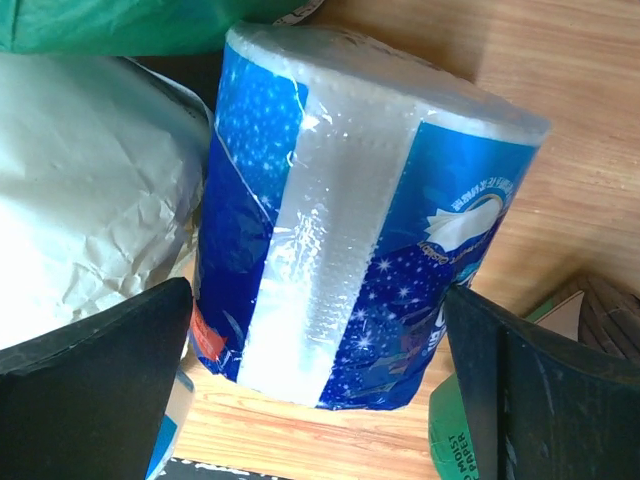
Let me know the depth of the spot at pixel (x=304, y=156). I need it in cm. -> Looks like 11 centimeters.
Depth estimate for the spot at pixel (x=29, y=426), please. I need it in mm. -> It's about 73 millimeters away.
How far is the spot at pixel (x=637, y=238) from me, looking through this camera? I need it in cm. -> 21 centimeters from the camera.
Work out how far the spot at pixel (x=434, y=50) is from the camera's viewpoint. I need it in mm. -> It's 186 millimeters away.
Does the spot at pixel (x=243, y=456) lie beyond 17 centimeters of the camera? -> yes
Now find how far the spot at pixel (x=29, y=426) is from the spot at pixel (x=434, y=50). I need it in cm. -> About 19 centimeters.
